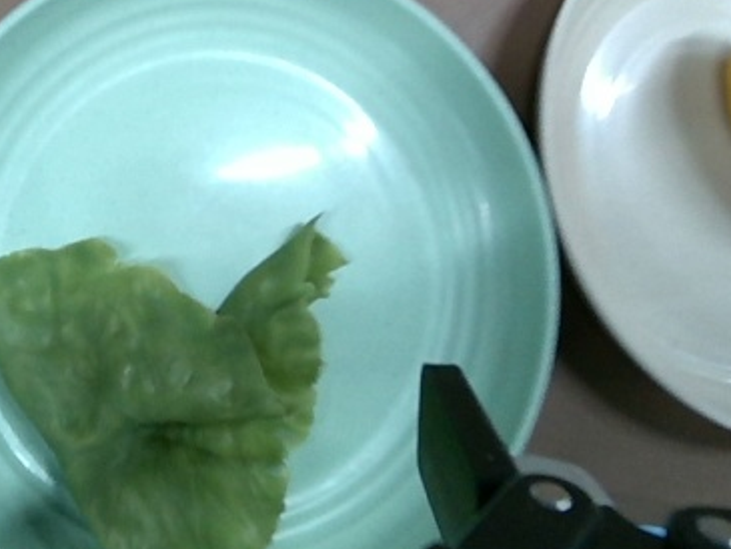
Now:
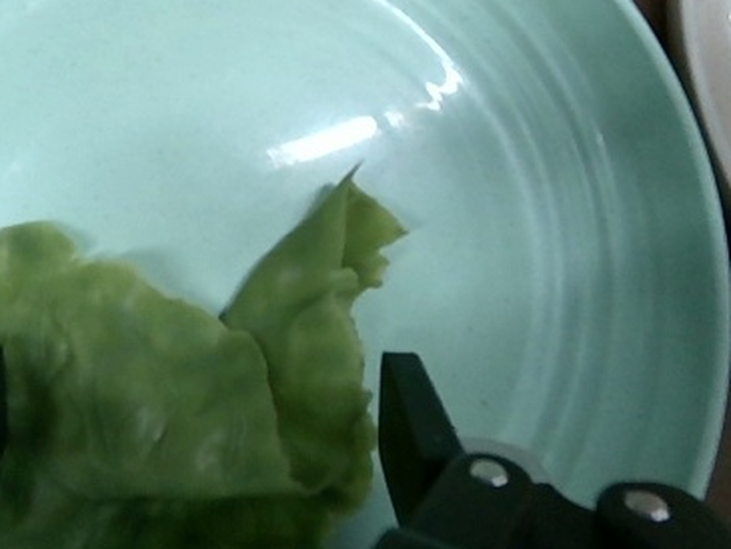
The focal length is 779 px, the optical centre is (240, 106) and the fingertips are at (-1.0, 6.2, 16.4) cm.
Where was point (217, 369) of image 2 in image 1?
[216, 340]
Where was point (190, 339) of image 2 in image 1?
[196, 320]
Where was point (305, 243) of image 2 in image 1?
[281, 263]
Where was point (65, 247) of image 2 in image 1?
[110, 255]
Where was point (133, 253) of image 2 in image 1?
[161, 259]
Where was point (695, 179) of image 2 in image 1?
[541, 229]
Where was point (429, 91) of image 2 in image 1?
[370, 155]
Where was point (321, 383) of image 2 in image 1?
[295, 356]
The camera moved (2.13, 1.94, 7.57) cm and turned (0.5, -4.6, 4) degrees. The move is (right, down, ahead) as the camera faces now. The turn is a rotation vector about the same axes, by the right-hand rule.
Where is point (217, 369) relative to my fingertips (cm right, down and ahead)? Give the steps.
Same point in image 1: (216, 340)
Lens distortion: small
Without the rotation = (216, 340) rotated by (-0.5, 4.6, -4) degrees = (295, 347)
Parallax in x = 295 − 217 = 78 px
Pixels from centre = 295 − 240 = 55 px
Depth = (focal length × move right − pixels from centre × move ahead) / parallax = (779 × 2.13 − 55 × 7.57) / 78 = (1659.27 − 416.35) / 78 = 1242.92 / 78 = 15.9 cm
Right of the camera = (x − centre x) × depth / focal length = (217 − 240) × 15.9 / 779 = -0.5 cm
Down from the camera = (y − centre y) × depth / focal length = (369 − 106) × 15.9 / 779 = 5.4 cm
Offset = (right, down, depth) − fingertips = (-0.5, 5.4, 15.9) − (-1.0, 6.2, 16.4) = (0.5, -0.8, -0.5) cm
Is that point where the fingertips would close? yes
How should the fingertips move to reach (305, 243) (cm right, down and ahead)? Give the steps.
Same point in image 1: (281, 263)
Lens distortion: small
Without the rotation = (281, 263) rotated by (-0.5, 4.6, -4) degrees = (355, 266)
Parallax in x = 355 − 305 = 50 px
Pixels from centre = 355 − 240 = 115 px
Depth = (focal length × move right − pixels from centre × move ahead) / parallax = (779 × 2.13 − 115 × 7.57) / 50 = (1659.27 − 870.55) / 50 = 788.72 / 50 = 15.8 cm
Right of the camera = (x − centre x) × depth / focal length = (305 − 240) × 15.8 / 779 = 1.3 cm
Down from the camera = (y − centre y) × depth / focal length = (243 − 106) × 15.8 / 779 = 2.8 cm
Offset = (right, down, depth) − fingertips = (1.3, 2.8, 15.8) − (-1.0, 6.2, 16.4) = (2.3, -3.4, -0.6) cm
Is that point where the fingertips would close? no
